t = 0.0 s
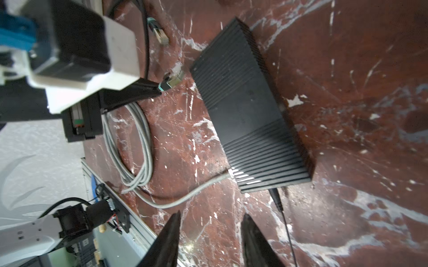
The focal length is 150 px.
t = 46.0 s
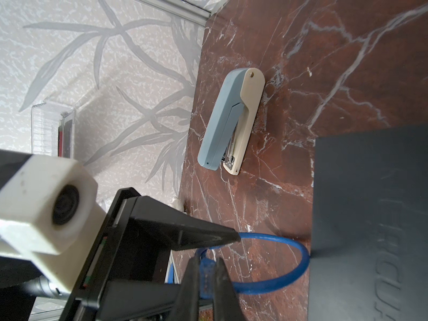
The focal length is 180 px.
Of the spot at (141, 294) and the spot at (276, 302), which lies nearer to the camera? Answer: spot at (141, 294)
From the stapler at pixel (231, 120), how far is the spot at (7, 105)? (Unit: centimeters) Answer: 58
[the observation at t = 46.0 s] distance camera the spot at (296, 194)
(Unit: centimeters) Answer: 21
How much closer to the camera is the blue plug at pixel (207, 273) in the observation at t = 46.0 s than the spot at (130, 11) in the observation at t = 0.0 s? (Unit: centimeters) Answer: 17
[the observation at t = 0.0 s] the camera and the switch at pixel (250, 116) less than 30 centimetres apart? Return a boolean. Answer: true
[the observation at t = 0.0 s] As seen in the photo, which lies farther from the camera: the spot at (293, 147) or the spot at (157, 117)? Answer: spot at (157, 117)
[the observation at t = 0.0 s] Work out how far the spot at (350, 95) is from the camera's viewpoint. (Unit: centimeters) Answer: 11
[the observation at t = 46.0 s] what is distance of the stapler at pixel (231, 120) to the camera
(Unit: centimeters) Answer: 27
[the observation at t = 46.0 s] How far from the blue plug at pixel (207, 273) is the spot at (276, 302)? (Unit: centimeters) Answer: 19
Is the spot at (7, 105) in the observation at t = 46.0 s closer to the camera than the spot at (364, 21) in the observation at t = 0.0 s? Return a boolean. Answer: false
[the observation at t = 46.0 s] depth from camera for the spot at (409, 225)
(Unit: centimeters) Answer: 11
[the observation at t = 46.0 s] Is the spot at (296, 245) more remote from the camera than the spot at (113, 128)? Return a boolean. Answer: false
